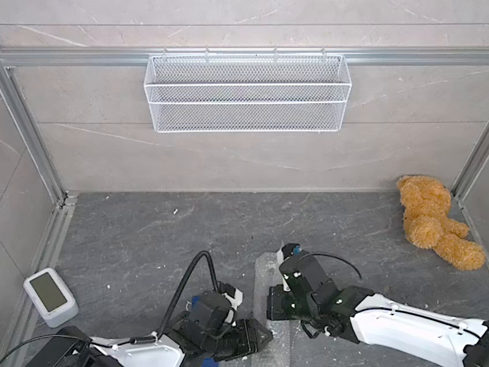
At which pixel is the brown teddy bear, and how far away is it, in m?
(425, 200), 1.103 m
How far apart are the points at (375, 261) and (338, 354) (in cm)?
28.8
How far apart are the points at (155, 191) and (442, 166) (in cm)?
83.8
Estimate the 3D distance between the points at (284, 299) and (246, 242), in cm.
34.7
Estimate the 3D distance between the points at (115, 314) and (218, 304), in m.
0.379
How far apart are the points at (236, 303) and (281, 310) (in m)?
0.107
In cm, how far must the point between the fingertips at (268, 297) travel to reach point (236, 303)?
7.9
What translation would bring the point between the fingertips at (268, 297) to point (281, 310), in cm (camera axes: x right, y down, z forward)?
1.7, 0.9, -10.0
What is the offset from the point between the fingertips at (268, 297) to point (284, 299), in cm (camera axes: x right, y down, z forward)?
2.2, -1.4, -10.7
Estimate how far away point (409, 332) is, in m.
0.552
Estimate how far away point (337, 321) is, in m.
0.646
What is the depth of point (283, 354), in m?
0.869
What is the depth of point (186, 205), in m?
1.206
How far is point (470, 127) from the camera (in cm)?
110.0
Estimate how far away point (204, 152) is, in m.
1.164
